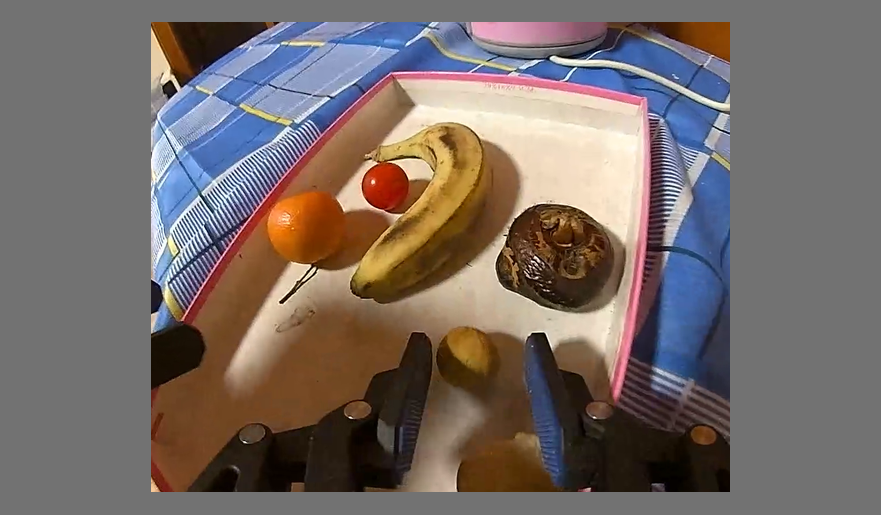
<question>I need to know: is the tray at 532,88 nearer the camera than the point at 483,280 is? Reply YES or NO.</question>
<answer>NO</answer>
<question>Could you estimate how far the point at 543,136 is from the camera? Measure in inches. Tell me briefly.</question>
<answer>Somewhere near 8 in.</answer>
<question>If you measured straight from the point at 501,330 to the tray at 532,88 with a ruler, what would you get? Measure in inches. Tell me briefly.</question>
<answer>My estimate is 6 in.</answer>
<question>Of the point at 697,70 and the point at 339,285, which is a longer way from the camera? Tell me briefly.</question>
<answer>Farther: the point at 697,70</answer>
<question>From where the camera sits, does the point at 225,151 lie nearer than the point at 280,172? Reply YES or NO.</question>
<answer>NO</answer>
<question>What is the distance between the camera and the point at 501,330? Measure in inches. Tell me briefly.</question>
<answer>It's about 6 in away.</answer>
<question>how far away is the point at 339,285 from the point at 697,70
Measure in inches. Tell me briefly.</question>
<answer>Around 14 in, point to point.</answer>
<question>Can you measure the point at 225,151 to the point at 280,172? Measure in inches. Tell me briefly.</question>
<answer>Looks like 6 in.</answer>
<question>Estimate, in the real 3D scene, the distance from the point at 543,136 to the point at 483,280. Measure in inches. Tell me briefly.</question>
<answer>The distance is about 4 in.</answer>
